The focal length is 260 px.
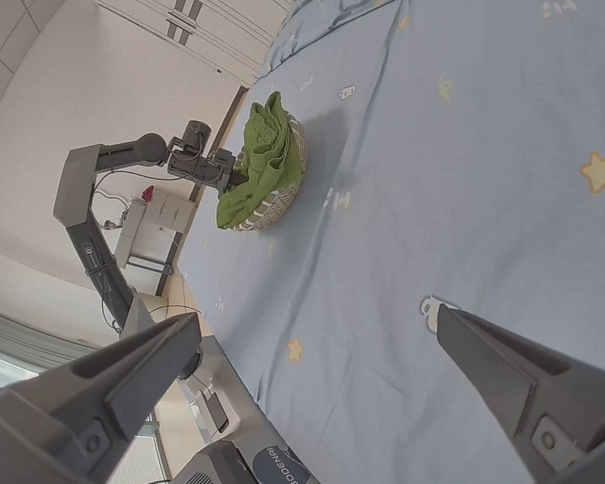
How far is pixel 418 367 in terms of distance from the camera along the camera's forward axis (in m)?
0.242

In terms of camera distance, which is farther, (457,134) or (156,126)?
(156,126)

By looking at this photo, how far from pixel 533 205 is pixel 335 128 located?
36.7 centimetres

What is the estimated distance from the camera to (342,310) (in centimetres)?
33.9

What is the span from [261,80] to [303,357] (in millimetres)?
1138

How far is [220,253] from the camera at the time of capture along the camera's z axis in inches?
28.62

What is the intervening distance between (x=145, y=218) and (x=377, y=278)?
322.6 centimetres

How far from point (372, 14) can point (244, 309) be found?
2.509ft

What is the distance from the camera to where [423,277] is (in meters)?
0.264

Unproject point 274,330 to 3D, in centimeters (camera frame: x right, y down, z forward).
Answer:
(-4.7, 15.1, 43.9)

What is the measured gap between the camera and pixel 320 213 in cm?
41.3

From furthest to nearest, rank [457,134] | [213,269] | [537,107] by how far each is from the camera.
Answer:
[213,269]
[457,134]
[537,107]

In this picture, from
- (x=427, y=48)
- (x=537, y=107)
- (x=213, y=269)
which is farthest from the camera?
(x=213, y=269)

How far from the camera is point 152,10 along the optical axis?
1277 millimetres

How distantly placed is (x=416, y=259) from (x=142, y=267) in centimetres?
356.3

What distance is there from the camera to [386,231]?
1.038ft

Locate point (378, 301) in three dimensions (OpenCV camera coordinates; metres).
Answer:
(0.089, 0.072, 0.302)

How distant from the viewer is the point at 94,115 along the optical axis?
2.238 metres

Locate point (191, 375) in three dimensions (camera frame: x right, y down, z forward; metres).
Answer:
(-0.230, 0.287, 0.504)

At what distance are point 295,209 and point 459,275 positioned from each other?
32.0 cm

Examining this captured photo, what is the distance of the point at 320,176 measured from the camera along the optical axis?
1.487 ft

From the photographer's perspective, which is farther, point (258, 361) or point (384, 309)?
point (258, 361)
